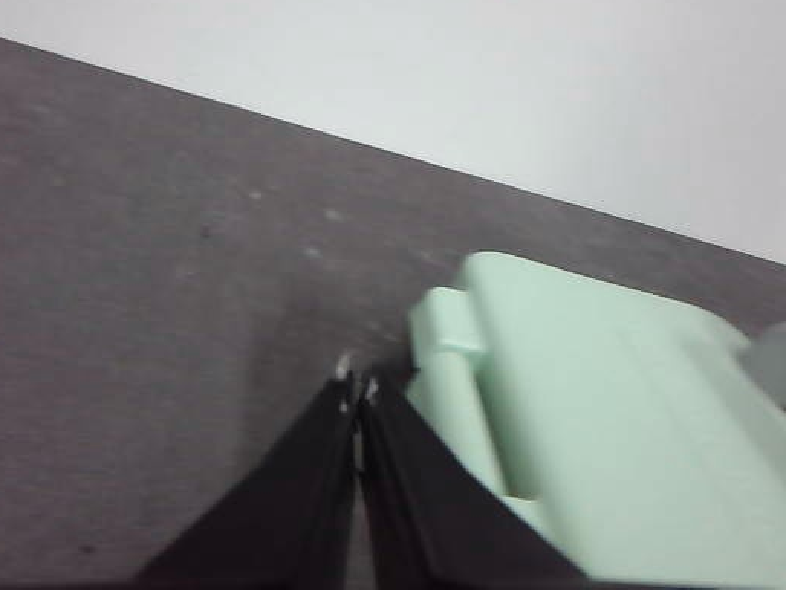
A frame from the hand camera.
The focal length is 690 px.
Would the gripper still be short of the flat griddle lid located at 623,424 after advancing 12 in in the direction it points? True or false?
False
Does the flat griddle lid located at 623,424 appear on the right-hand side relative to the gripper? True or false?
True
